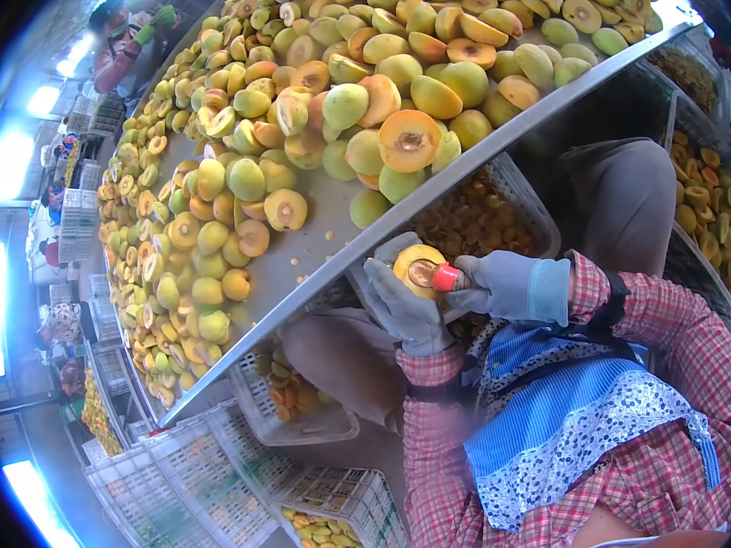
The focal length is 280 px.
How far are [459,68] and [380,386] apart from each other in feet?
1.369

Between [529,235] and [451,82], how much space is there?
343 mm

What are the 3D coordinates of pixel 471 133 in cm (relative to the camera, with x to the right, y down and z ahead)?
(11.9, -16.3, 27.8)

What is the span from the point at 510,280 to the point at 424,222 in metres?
0.396

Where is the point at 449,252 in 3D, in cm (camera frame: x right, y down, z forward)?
(19.0, -4.8, 61.5)

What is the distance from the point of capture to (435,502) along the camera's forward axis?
0.217 meters

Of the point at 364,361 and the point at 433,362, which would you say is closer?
the point at 433,362

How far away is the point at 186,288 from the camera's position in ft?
1.563

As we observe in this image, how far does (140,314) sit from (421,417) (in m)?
0.685

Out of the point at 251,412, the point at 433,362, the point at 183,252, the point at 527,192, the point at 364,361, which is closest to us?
the point at 433,362

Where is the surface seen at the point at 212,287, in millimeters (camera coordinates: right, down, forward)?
(-261, 22, 428)

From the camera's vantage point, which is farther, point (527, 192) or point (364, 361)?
point (527, 192)

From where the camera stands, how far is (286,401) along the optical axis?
27.59 inches

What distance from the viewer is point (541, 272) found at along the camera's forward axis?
21.6cm

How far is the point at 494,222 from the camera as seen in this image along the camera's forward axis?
1.711 feet

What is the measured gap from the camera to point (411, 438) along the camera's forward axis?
292 mm

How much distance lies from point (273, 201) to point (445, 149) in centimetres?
23.4

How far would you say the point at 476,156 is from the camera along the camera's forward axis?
259mm

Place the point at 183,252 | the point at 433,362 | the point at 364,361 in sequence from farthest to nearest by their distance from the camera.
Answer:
1. the point at 183,252
2. the point at 364,361
3. the point at 433,362

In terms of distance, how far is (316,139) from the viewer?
1.151 feet

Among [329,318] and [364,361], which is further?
[329,318]

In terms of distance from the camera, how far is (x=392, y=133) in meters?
0.251

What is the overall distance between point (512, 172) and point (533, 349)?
28.9cm
